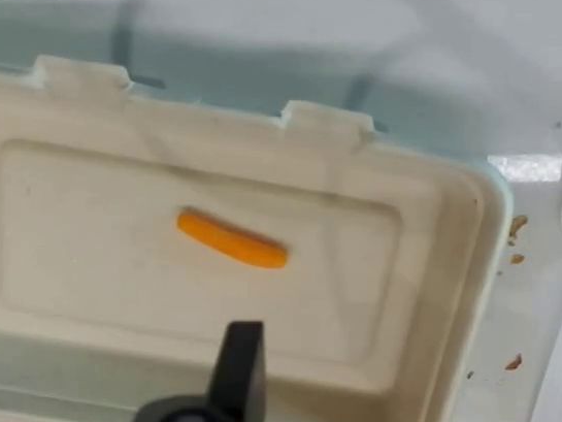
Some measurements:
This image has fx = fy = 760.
the spot at pixel <343, 310> distance from viewpoint = 0.321 m
the spot at pixel <126, 349> camera range = 0.337 m
depth reading for the spot at pixel <257, 411> = 0.134 m
the spot at pixel <300, 343> observed depth = 0.329 m
